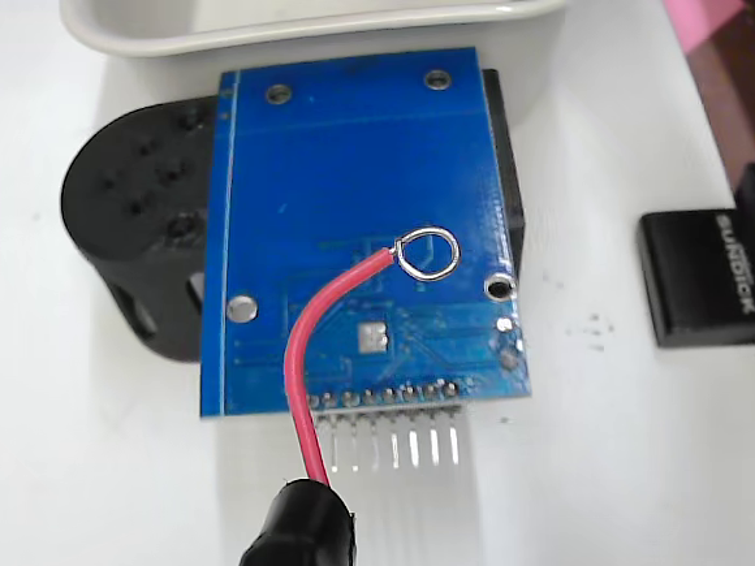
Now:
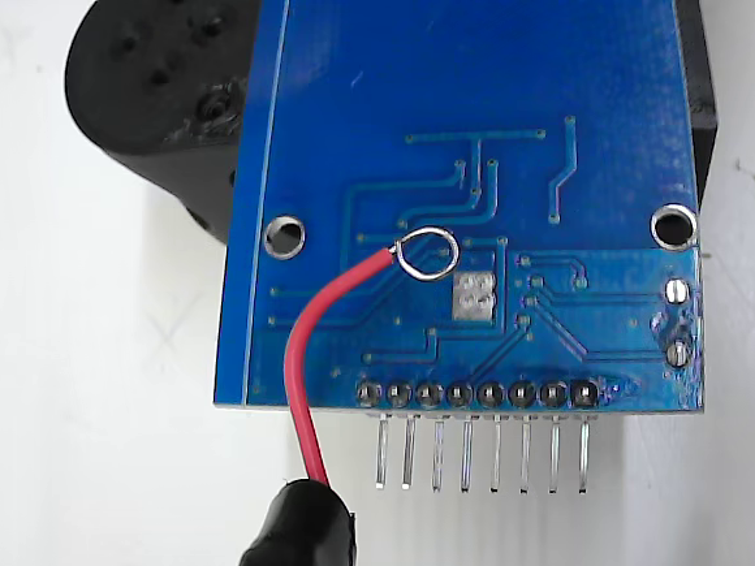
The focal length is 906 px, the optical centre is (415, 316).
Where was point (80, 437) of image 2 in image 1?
[48, 504]
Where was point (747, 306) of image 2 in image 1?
[559, 371]
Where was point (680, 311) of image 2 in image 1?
[507, 336]
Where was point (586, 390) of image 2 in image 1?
[452, 388]
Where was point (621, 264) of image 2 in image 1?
[467, 311]
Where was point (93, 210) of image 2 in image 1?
[49, 330]
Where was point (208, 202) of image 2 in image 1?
[165, 306]
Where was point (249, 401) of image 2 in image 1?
[226, 413]
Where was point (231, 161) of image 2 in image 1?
[191, 270]
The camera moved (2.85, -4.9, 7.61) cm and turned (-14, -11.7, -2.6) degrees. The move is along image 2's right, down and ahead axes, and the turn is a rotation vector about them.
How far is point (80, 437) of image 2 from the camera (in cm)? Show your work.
Match in image 1: (48, 504)
Lens distortion: too large to triangulate
Depth by eye ≈ 24.9 cm
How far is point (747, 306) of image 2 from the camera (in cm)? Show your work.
Match in image 1: (559, 371)
Lens distortion: too large to triangulate
Depth by eye ≈ 21.6 cm
